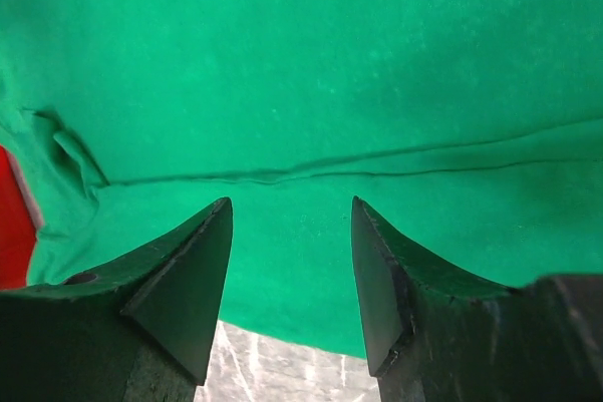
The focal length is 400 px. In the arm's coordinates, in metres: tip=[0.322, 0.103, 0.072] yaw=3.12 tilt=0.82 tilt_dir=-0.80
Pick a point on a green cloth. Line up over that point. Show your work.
Green cloth: pixel (290, 68)
Where the gripper would land: (366, 165)
Error right in the image ≈ -0.046 m
Error up in the image ≈ 0.043 m
Image right, in the arm's axes = (cos(yaw), sin(yaw)) = (cos(3.12), sin(3.12)) = (-1.000, 0.022)
Image up, in the arm's axes = (-sin(yaw), cos(yaw)) = (-0.022, -1.000)
Move = error right · image right + error up · image up = -0.046 · (-1.000, 0.022) + 0.043 · (-0.022, -1.000) = (0.045, -0.044) m
Goal = tip + move = (0.322, 0.103) + (0.045, -0.044) = (0.367, 0.059) m
Length of the move = √(0.045² + (-0.044)²) = 0.063 m
Lined up before moving (within 0.02 m)? 0.063 ≥ 0.02, so no
